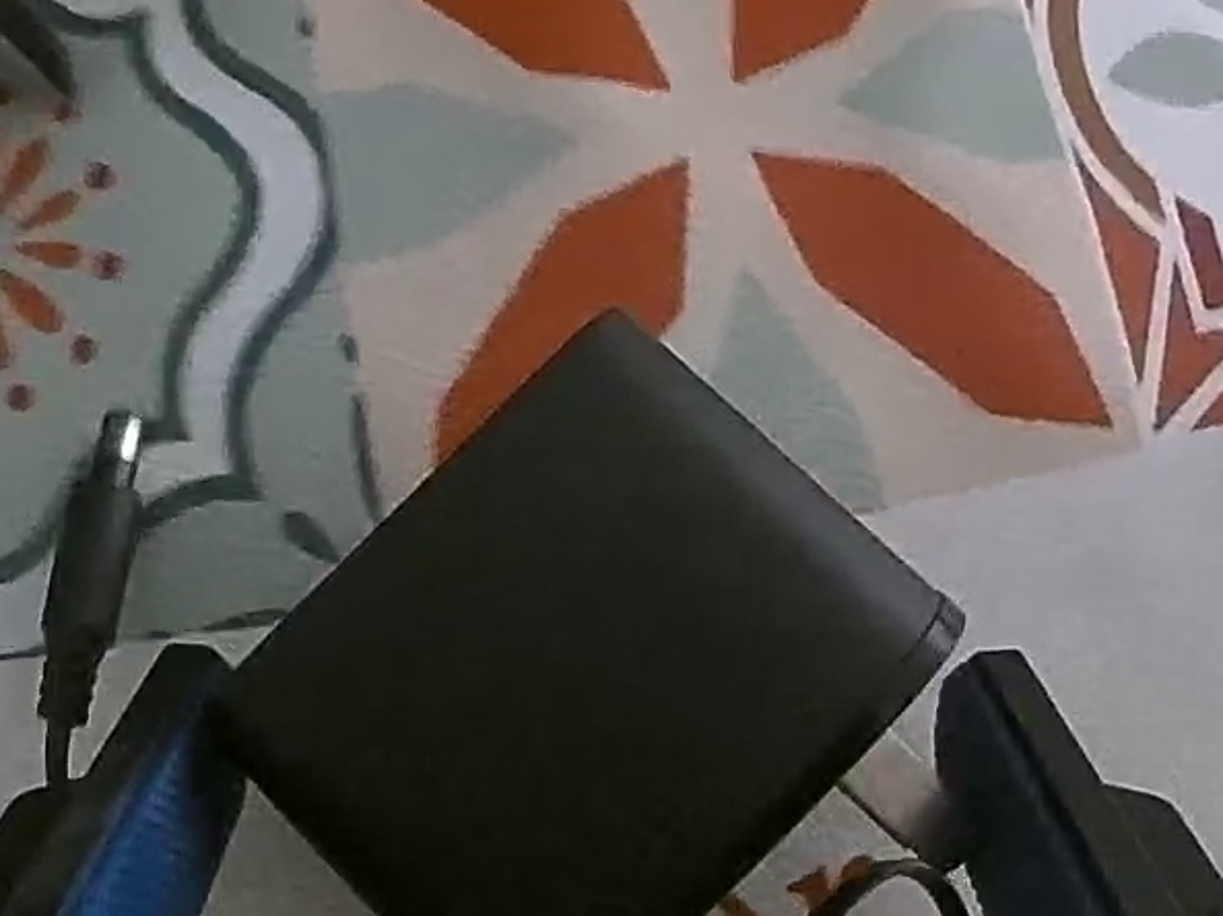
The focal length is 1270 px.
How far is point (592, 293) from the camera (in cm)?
14.8
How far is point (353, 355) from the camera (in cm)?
14.4
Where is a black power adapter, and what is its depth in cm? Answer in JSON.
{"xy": [609, 655], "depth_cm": 9.7}
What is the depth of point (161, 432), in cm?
14.0
